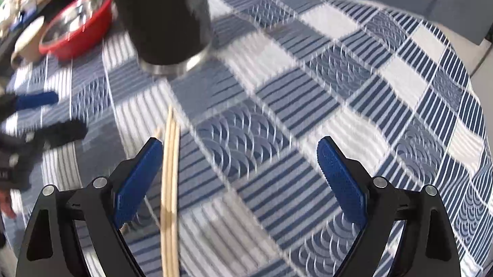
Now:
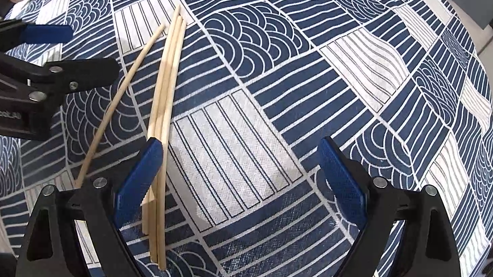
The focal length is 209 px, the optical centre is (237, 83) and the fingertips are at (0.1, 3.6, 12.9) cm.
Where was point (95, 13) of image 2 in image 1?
[97, 107]
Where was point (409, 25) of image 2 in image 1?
[396, 85]
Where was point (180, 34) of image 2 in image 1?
[175, 140]
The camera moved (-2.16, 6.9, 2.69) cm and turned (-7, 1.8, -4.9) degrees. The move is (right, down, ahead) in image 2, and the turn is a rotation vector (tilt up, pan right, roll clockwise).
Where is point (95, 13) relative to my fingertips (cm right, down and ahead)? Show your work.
Same point in image 1: (97, 107)
Lens distortion: too large to triangulate
Depth ≈ 19.5 cm
Right of the camera ≈ -16.9 cm
Down from the camera ≈ -8.3 cm
Offset = (right, down, depth) - fingertips = (-16.9, -8.3, 19.5) - (0.1, 3.6, 12.9) = (-17.0, -11.9, 6.6) cm
Between the fingers? no
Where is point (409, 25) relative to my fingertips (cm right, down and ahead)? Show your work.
Same point in image 1: (396, 85)
Lens distortion: too large to triangulate
Depth ≈ 19.4 cm
Right of the camera ≈ 22.3 cm
Down from the camera ≈ -7.6 cm
Offset = (right, down, depth) - fingertips = (22.3, -7.6, 19.4) - (0.1, 3.6, 12.9) = (22.2, -11.2, 6.5) cm
Between the fingers? no
